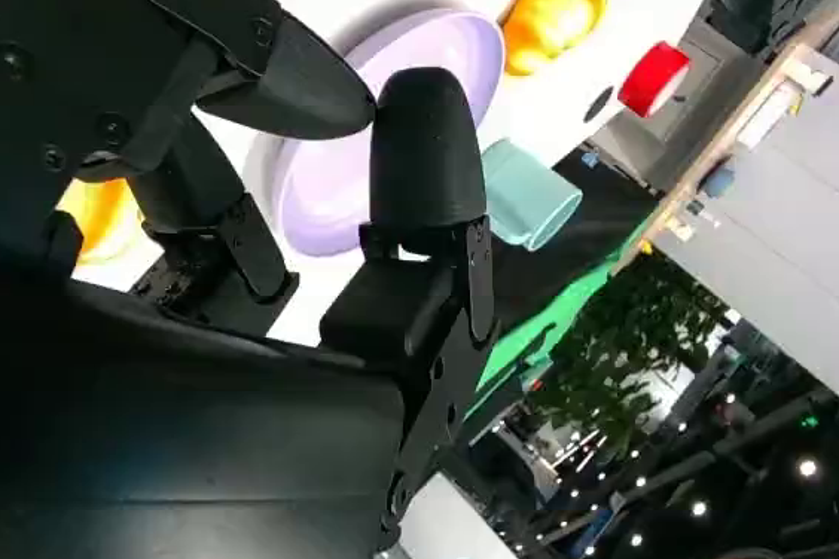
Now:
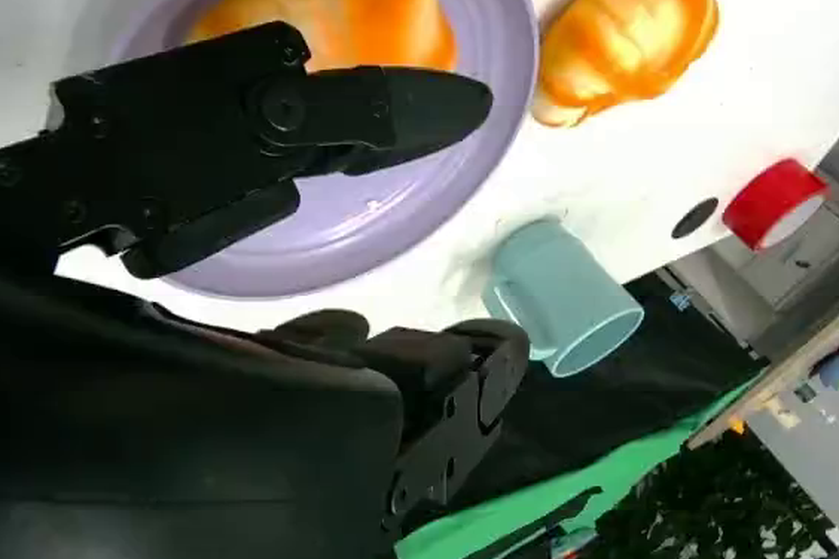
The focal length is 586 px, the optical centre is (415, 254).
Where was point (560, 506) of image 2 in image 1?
[527, 345]
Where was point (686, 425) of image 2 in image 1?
[611, 259]
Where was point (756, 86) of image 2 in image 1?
[632, 6]
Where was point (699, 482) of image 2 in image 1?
[622, 301]
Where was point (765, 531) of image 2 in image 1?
[678, 326]
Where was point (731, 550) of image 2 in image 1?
[653, 349]
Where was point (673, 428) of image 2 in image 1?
[601, 264]
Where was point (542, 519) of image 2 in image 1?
[514, 360]
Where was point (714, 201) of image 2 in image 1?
[611, 88]
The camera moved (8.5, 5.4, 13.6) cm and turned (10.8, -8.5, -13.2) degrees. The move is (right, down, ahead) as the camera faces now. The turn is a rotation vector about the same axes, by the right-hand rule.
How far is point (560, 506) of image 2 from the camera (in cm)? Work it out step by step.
Same point in image 1: (527, 345)
Lens distortion: small
With the camera's turn undone = (527, 345) rotated by (-10.8, 8.5, 13.2) degrees = (589, 505)
Shift in x = 589 − 560 = 29 px
Pixels from centre = 589 − 415 = 174 px
Depth = (focal length × move right − pixels from centre × move ahead) ÷ shift = (586 × 8.5 − 174 × 13.6) ÷ 29 = (4981 − 2366.4) ÷ 29 = 2614.6 ÷ 29 = 90.2 cm
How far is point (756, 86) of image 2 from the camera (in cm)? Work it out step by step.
Same point in image 1: (632, 6)
Lens distortion: small
With the camera's turn undone = (632, 6) rotated by (-10.8, 8.5, 13.2) degrees = (763, 180)
Shift in y = 180 − 86 = 94 px
Pixels from centre = 180 − 254 = -74 px
Depth = (focal length × move down − pixels from centre × move ahead) ÷ shift = (586 × 5.4 − (-74) × 13.6) ÷ 94 = (3164.4 − (-1006.4)) ÷ 94 = 4170.8 ÷ 94 = 44.4 cm
